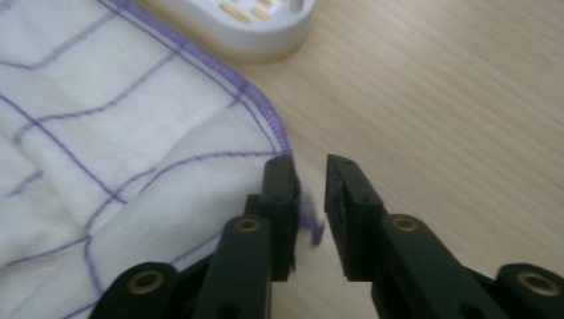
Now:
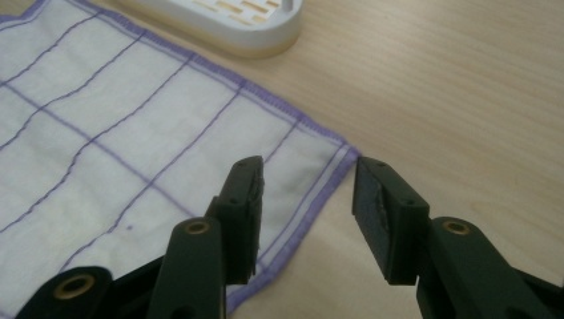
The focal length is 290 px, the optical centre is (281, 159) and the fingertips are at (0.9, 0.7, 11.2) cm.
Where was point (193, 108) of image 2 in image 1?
[180, 113]
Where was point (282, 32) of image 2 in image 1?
[286, 36]
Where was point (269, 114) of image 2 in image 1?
[260, 133]
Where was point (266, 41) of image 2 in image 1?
[266, 45]
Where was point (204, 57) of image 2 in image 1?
[199, 46]
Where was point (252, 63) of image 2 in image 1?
[246, 68]
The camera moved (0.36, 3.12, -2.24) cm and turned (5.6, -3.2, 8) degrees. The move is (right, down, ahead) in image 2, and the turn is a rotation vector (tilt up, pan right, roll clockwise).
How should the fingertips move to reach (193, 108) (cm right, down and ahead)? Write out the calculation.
Match in image 1: (180, 113)
Lens distortion: small
With the camera's turn undone = (180, 113) rotated by (-5.6, 3.2, -8) degrees = (195, 155)
Shift in y = 155 - 108 = 47 px
Pixels from centre = 155 - 159 = -4 px
Depth = (focal length * move down - pixels from centre * move ahead) / shift = (290 * 3.12 - (-4) * (-2.24)) / 47 = (904.8 - 8.96) / 47 = 895.84 / 47 = 19.1 cm
Right of the camera = (x - centre x) * depth / focal length = (193 - 281) * 19.1 / 290 = -5.8 cm
Down from the camera = (y - centre y) * depth / focal length = (108 - 159) * 19.1 / 290 = -3.4 cm
From the fingertips = (right, down, depth) - fingertips = (-5.8, -3.4, 19.1) - (0.9, 0.7, 11.2) = (-6.7, -4.1, 7.9) cm
Between the fingers? no
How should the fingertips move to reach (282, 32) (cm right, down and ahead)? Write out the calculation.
Match in image 1: (286, 36)
Lens distortion: small
With the camera's turn undone = (286, 36) rotated by (-5.6, 3.2, -8) degrees = (287, 67)
Shift in y = 67 - 32 = 35 px
Pixels from centre = 67 - 159 = -92 px
Depth = (focal length * move down - pixels from centre * move ahead) / shift = (290 * 3.12 - (-92) * (-2.24)) / 35 = (904.8 - 206.08) / 35 = 698.72 / 35 = 20.0 cm
Right of the camera = (x - centre x) * depth / focal length = (282 - 281) * 20.0 / 290 = 0.1 cm
Down from the camera = (y - centre y) * depth / focal length = (32 - 159) * 20.0 / 290 = -8.8 cm
From the fingertips = (right, down, depth) - fingertips = (0.1, -8.8, 20.0) - (0.9, 0.7, 11.2) = (-0.8, -9.5, 8.8) cm
Between the fingers? no
